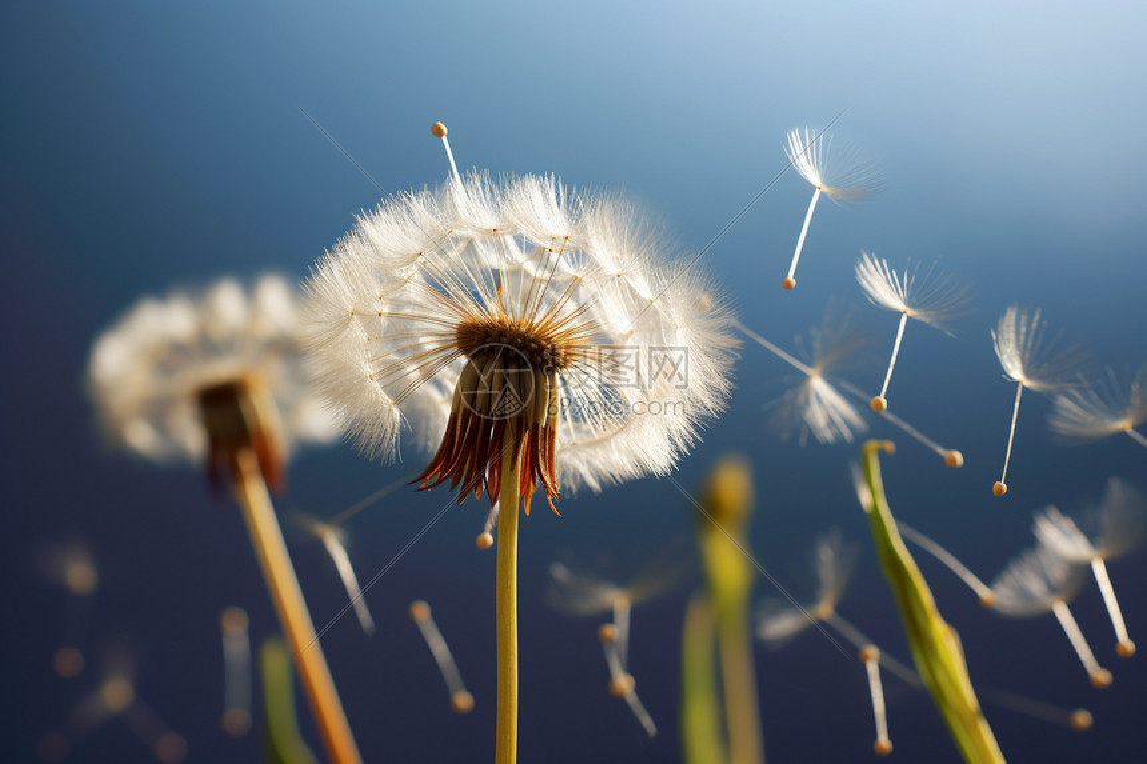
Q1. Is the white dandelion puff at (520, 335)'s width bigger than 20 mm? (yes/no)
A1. Yes.

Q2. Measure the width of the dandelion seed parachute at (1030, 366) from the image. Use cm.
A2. 0.8 cm.

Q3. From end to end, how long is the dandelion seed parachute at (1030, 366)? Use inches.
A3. 0.7 in.

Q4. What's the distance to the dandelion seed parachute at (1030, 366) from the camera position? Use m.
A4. 0.103 m.

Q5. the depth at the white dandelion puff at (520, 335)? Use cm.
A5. 10.5 cm.

